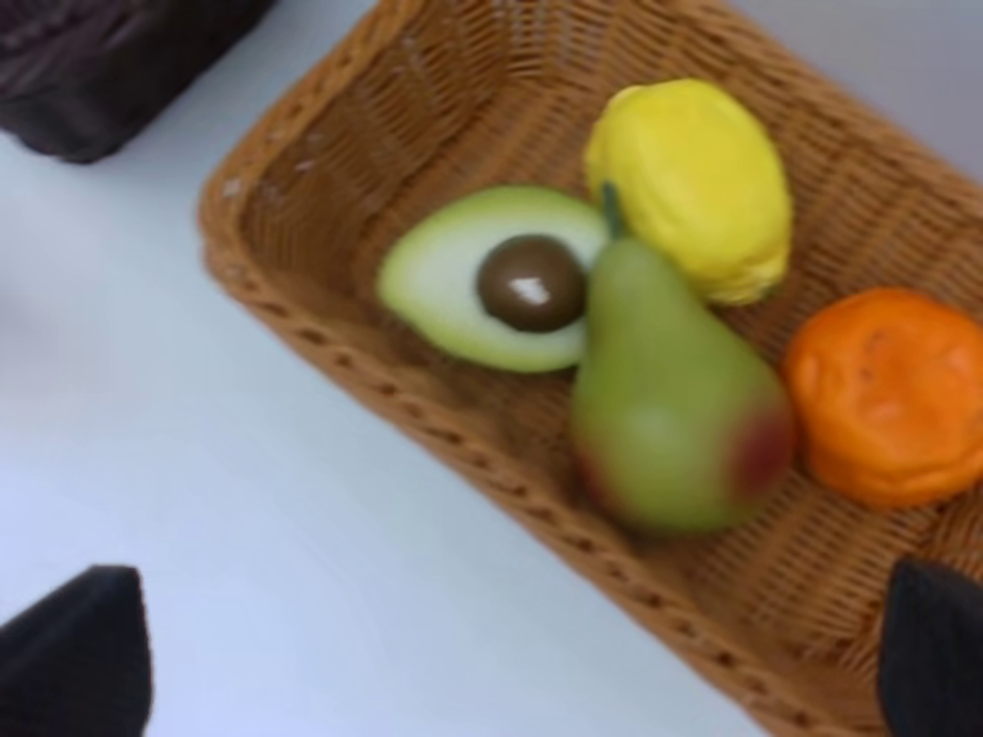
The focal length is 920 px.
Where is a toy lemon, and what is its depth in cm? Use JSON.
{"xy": [691, 161], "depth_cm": 30.6}
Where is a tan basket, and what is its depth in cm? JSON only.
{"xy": [449, 99], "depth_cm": 35.8}
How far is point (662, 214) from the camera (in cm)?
30.6
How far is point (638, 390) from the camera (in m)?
0.279
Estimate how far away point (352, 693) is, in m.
0.327
